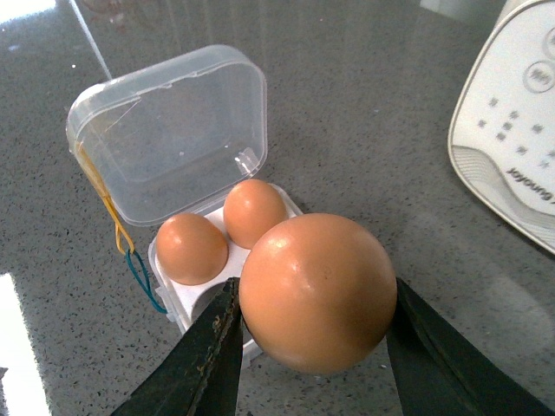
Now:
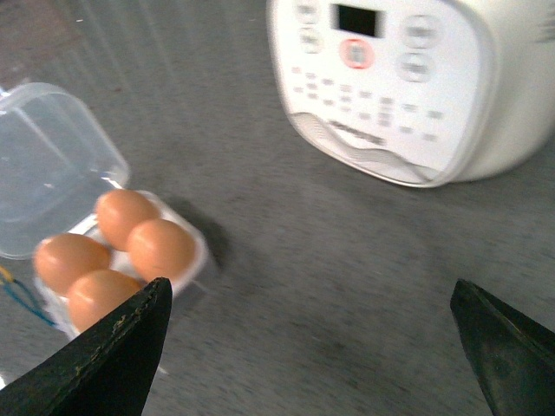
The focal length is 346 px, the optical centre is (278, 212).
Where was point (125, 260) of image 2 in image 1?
[244, 258]
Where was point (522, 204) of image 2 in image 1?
out of view
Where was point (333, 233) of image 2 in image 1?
[469, 291]
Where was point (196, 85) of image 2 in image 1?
[321, 74]
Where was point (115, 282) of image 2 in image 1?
hidden
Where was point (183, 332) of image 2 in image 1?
hidden
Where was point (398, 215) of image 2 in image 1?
[550, 294]
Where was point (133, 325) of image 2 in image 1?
on the gripper
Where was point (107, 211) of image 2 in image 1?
[240, 200]
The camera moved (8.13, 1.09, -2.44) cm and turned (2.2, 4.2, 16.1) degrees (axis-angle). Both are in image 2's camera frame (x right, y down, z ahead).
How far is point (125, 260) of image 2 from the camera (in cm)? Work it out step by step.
Match in image 1: (244, 258)
Lens distortion: small
With the camera's turn undone = (244, 258) rotated by (-2.2, -4.2, -16.1) degrees = (234, 283)
Shift in x = 234 - 125 = 109 px
Pixels from centre = 234 - 278 = -44 px
Depth = (focal length · move right - pixels from centre · move ahead) / shift = (346 · 8.13 - (-44) · (-2.44)) / 109 = (2812.98 - 107.36) / 109 = 2705.62 / 109 = 24.8 cm
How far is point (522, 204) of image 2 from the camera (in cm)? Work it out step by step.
Match in image 1: out of view, so can't triangulate
Estimated depth ≈ 24.9 cm
